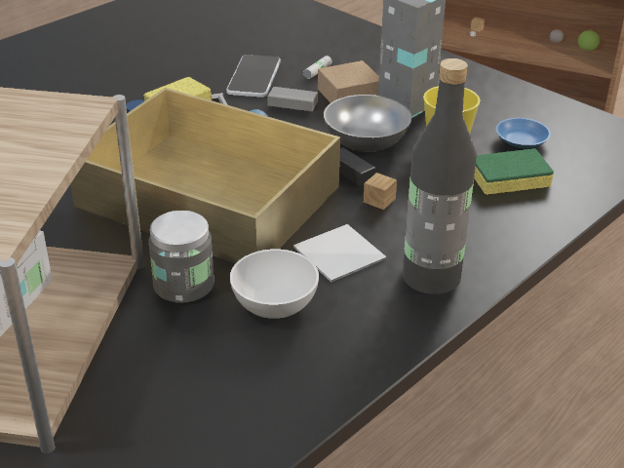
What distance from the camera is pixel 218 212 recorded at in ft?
4.066

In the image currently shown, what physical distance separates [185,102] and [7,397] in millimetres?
586

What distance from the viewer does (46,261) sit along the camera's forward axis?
47.05 inches

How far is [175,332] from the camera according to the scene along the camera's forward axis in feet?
3.822

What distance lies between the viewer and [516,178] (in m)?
1.406

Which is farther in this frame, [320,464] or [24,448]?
[320,464]

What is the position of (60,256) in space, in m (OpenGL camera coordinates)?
(-0.326, -0.030, -1.258)

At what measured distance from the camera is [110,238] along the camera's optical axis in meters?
1.318

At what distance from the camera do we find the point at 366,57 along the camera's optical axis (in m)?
1.778

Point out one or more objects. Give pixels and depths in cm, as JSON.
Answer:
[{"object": "bin", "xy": [214, 171], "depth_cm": 145.3}]

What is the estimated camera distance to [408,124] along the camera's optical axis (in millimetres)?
1483

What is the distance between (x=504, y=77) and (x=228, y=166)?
559 mm

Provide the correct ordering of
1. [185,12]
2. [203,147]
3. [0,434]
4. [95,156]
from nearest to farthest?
[0,434]
[95,156]
[203,147]
[185,12]

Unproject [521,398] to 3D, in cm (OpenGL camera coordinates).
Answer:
(45.4, -35.7, -210.6)

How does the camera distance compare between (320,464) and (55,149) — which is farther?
(320,464)

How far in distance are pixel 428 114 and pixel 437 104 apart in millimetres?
372

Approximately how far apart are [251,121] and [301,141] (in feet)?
0.284

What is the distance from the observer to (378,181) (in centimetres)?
137.7
